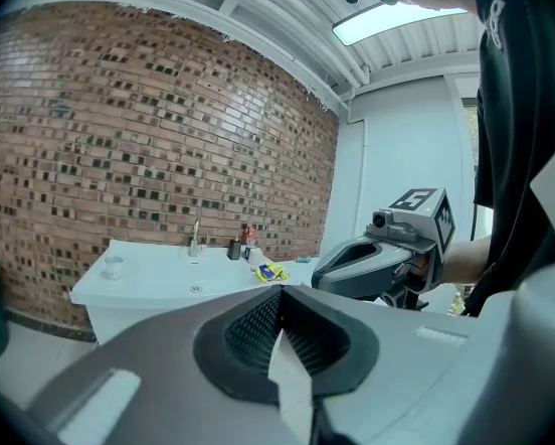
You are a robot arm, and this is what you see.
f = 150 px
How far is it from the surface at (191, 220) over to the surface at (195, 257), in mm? Somewhere around 230 mm.
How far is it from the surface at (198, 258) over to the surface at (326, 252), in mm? Somewhere around 1344 mm.
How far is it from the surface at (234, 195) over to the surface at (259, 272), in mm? Somewhere around 554 mm.
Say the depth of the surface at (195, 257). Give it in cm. Depth: 87.9 cm.
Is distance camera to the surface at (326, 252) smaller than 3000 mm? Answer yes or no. Yes.
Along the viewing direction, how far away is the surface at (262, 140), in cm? About 109.6 cm from the camera.
